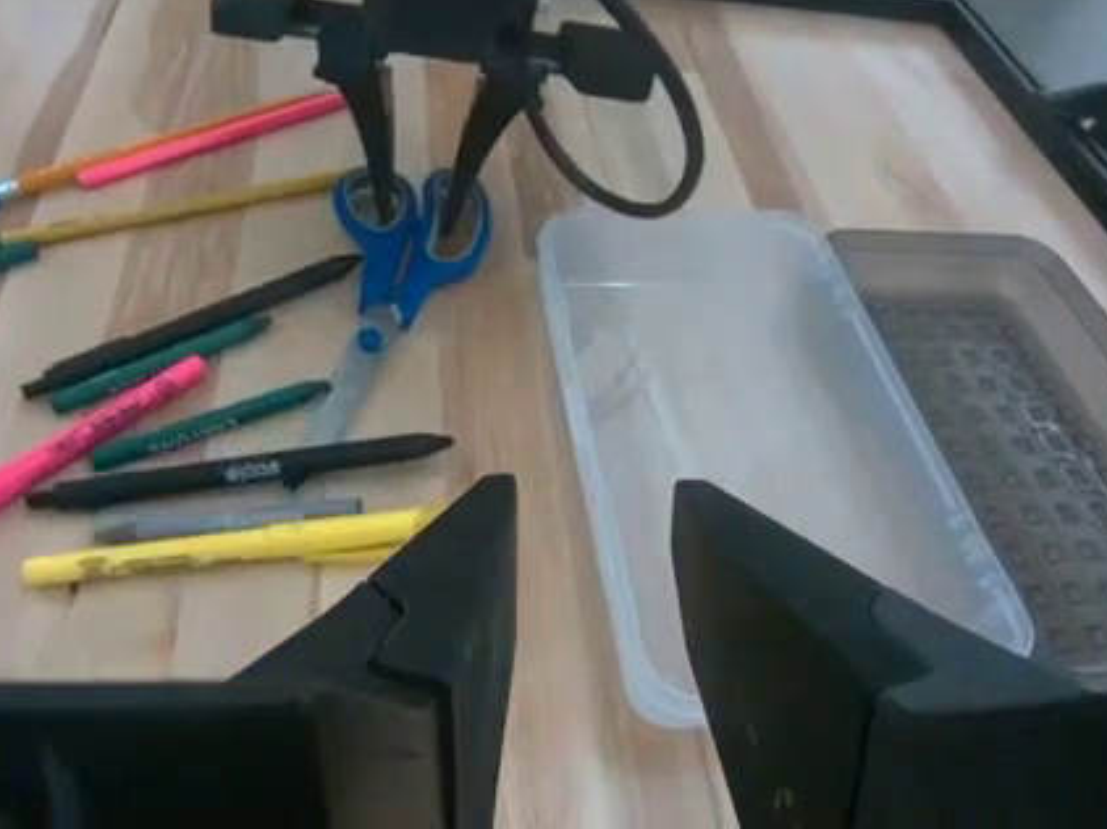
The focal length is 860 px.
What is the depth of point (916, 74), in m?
0.59
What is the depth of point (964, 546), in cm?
28.7
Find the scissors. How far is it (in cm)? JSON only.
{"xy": [418, 261], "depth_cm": 38.6}
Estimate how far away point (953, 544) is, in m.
0.29
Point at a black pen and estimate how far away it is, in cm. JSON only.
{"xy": [289, 465], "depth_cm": 30.7}
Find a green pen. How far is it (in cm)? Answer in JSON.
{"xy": [127, 449], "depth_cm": 30.2}
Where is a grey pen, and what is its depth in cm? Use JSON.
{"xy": [121, 528], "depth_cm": 28.5}
